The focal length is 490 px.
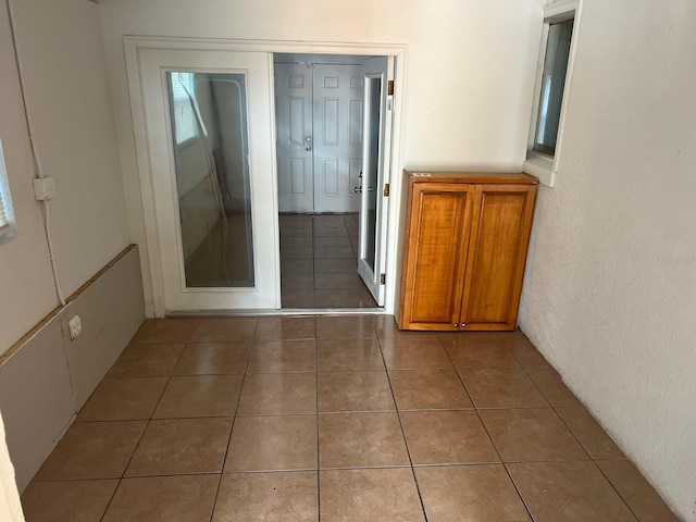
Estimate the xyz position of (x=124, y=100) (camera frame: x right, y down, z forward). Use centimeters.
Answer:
(-149, -107, 329)

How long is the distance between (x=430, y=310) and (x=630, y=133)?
171 cm

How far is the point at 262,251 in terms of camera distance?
3773 millimetres

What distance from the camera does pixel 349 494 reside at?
85.3 inches

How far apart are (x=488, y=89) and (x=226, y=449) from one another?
284 centimetres

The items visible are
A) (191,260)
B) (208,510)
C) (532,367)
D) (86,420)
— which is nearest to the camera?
(208,510)

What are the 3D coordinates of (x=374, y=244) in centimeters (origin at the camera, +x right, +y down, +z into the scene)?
(23, -14, 419)

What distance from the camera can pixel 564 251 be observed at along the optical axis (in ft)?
9.93

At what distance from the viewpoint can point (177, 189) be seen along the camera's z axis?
11.7ft

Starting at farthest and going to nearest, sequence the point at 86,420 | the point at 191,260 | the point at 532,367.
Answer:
the point at 191,260 > the point at 532,367 > the point at 86,420

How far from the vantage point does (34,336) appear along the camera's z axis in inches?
88.0

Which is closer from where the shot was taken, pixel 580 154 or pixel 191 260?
pixel 580 154

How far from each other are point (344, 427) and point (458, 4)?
2.76m

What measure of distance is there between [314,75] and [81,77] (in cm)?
400

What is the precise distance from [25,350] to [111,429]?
2.11 ft

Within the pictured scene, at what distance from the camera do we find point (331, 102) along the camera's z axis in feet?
21.5

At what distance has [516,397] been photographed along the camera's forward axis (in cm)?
287

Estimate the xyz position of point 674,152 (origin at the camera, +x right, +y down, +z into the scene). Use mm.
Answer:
(1393, -461, 2105)

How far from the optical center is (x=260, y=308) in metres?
3.92

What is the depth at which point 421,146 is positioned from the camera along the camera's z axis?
11.6ft

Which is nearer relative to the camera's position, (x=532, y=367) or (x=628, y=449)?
(x=628, y=449)

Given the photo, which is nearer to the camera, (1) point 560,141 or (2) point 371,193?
(1) point 560,141

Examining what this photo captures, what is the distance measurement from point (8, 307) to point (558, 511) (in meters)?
2.49
